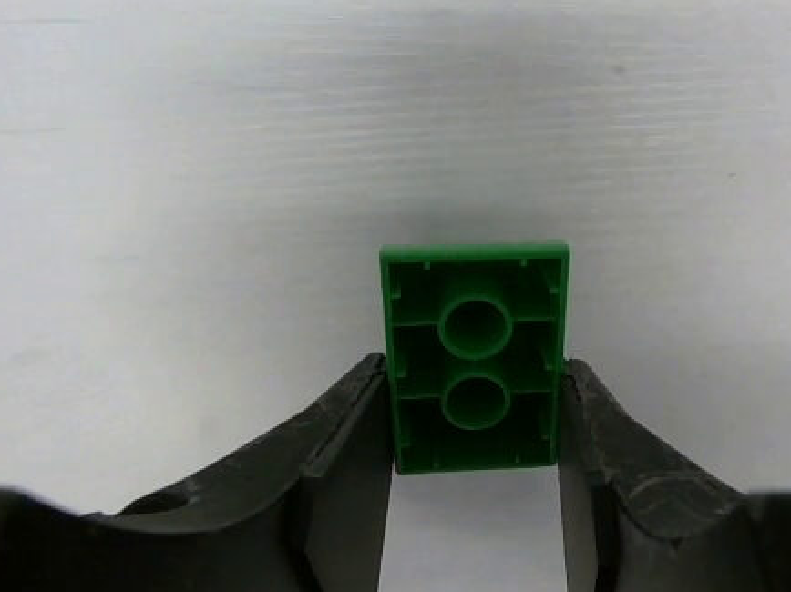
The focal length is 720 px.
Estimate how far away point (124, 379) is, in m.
0.19
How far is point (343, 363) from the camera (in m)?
0.19
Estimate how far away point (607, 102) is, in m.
0.16
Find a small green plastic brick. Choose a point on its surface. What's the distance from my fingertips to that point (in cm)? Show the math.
Where the fingertips would meet: at (478, 375), depth ≈ 14.9 cm
Small green plastic brick: at (474, 314), depth ≈ 13.8 cm
Forward = object depth − fingertip depth = 13.8 − 14.9 = -1.1 cm
Right of the fingertips ≈ 0.0 cm
Down from the fingertips ≈ -1.3 cm
Distance = √(forward² + right² + down²) = √((-1.1)² + 0.0² + (-1.3)²) = 1.7 cm
